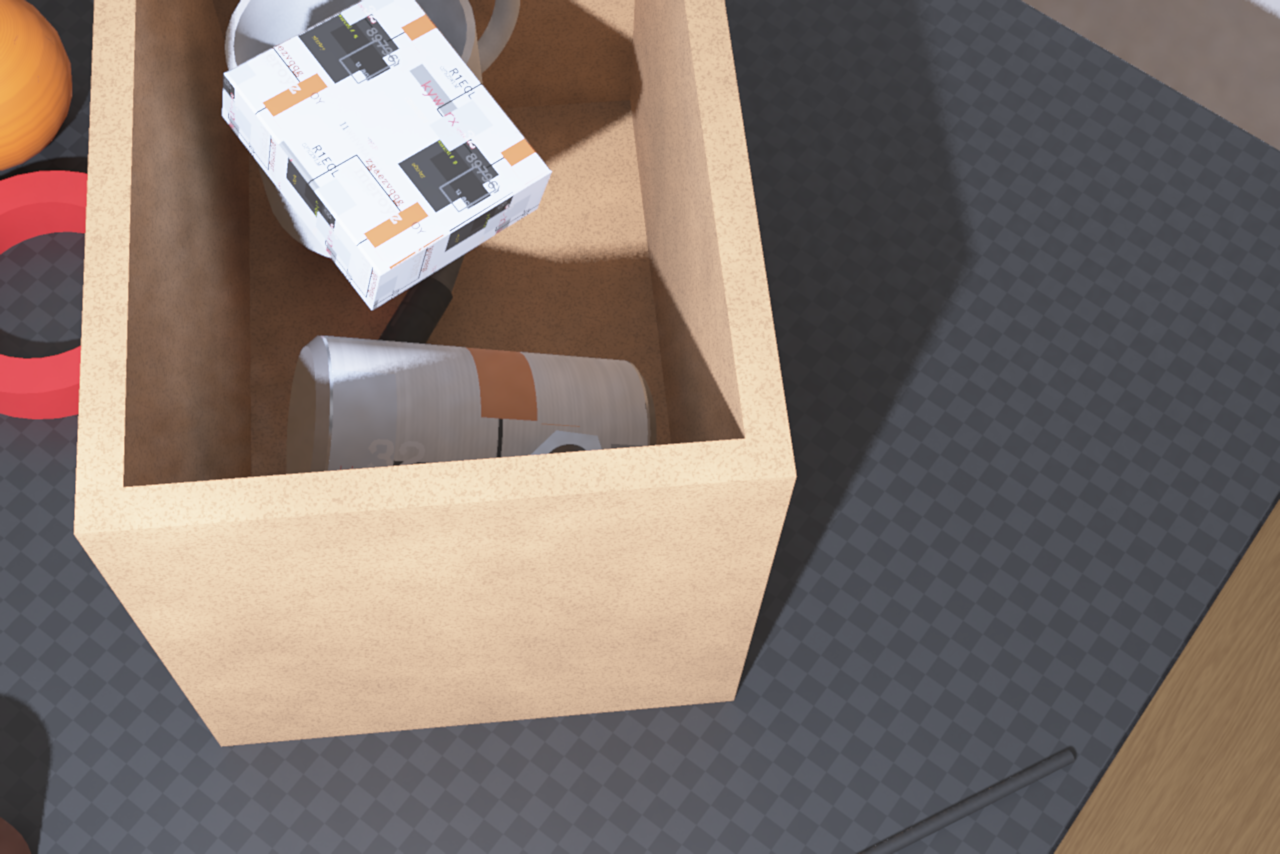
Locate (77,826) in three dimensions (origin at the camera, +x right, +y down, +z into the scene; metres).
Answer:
(-0.213, 0.151, 0.665)

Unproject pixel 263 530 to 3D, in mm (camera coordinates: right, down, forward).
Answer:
(-105, 29, 492)

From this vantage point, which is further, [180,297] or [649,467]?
[180,297]

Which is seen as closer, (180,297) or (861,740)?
(180,297)

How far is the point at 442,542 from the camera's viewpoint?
514 millimetres

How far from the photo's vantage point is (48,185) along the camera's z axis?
2.487 feet

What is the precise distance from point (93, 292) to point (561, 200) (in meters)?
0.307

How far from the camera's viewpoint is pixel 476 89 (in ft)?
1.966

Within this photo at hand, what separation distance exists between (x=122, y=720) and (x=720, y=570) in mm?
267

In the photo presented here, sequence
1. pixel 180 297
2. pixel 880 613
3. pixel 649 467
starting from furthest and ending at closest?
pixel 880 613 → pixel 180 297 → pixel 649 467

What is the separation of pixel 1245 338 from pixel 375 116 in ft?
1.328

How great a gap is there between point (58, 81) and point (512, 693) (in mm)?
335

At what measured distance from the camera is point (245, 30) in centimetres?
65.7

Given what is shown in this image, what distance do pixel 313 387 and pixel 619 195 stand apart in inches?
9.39

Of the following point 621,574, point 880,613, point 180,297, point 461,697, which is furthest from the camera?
point 880,613

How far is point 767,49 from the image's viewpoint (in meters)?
0.831

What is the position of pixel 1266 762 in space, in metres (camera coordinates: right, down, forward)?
(0.574, 0.307, 1.610)

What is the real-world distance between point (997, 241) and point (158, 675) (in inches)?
15.98

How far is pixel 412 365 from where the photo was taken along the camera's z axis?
23.78 inches

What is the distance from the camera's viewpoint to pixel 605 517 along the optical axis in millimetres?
509

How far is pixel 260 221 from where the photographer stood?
778 mm

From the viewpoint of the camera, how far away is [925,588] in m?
0.717
